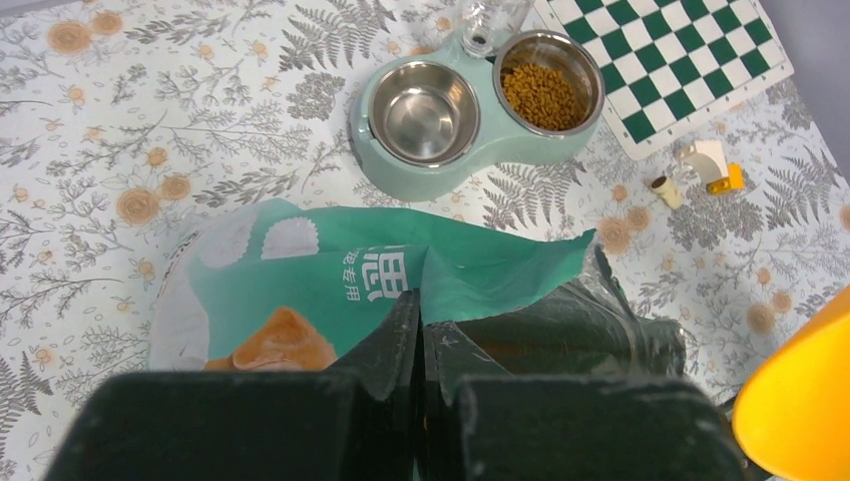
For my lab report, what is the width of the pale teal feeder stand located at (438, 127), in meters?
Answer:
Around 0.149m, I'd say.
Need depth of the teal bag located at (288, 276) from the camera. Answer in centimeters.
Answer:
17.6cm, roughly.
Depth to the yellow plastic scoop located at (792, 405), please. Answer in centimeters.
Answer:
Looks like 11.8cm.
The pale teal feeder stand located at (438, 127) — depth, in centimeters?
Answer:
It's roughly 49.2cm from the lens.
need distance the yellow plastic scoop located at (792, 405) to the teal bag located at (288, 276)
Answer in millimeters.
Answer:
I'd say 171mm.
